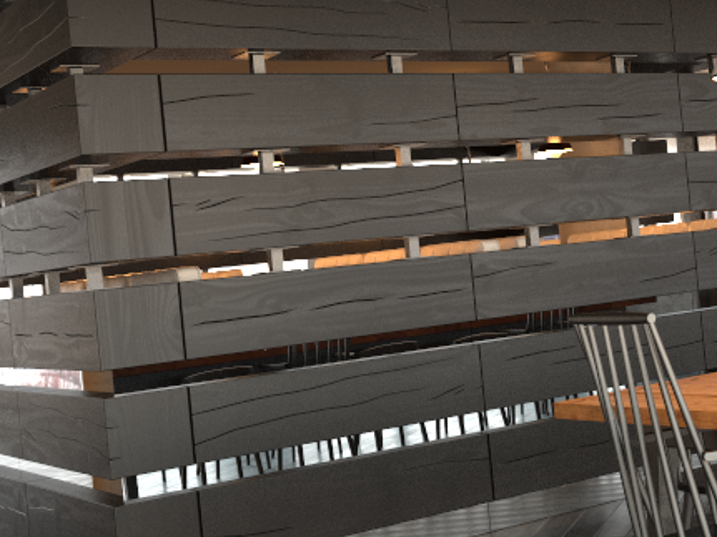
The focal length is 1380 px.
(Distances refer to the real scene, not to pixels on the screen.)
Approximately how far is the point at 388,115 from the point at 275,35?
55 centimetres

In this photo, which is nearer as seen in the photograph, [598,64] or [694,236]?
[694,236]

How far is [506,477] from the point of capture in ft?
19.8

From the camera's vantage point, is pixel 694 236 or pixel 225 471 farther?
pixel 694 236

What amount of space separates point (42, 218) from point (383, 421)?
59.7 inches

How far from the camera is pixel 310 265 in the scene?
1696 centimetres

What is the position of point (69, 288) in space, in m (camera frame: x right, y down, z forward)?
(-1.29, 0.09, 7.16)

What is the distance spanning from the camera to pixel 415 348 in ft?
19.5

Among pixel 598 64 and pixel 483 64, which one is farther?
pixel 483 64

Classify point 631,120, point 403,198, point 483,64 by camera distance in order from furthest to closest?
point 483,64, point 631,120, point 403,198

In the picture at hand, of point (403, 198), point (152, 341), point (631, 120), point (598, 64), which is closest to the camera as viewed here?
point (152, 341)

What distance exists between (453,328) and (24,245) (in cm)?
173

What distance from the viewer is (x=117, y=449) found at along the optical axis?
5.39 metres

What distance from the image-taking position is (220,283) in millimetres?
5561

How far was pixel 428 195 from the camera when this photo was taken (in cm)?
594

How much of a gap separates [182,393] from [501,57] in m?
2.02

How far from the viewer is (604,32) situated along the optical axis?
6.35 m

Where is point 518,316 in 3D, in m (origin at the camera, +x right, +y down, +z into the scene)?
(0.69, 0.21, 6.16)

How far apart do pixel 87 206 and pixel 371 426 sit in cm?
137

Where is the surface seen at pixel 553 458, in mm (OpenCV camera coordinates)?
(847, 838, 6139)

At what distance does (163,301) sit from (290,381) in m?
0.57

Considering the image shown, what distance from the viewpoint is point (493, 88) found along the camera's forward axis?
20.0 feet

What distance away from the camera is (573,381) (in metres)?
6.20
